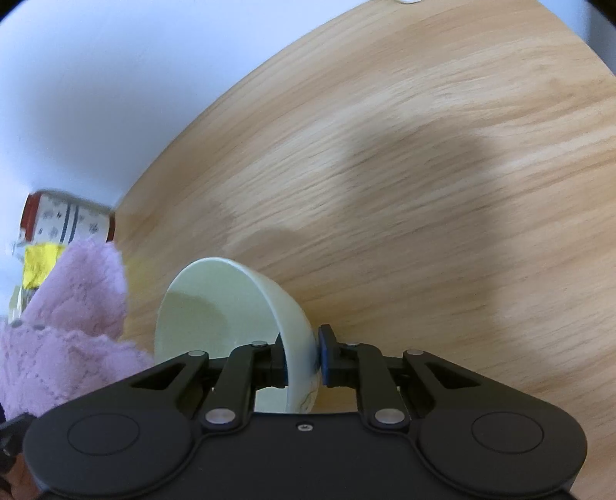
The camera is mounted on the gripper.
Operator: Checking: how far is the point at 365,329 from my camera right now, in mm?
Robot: around 178 mm
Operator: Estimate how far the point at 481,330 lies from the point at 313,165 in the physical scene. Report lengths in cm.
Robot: around 16.9 cm
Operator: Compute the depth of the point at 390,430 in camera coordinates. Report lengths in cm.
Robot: around 5.1 cm
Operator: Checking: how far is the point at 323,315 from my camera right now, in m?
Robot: around 0.196 m
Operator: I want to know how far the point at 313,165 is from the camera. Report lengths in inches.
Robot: around 8.5 in
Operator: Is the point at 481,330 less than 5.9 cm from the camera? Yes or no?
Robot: no
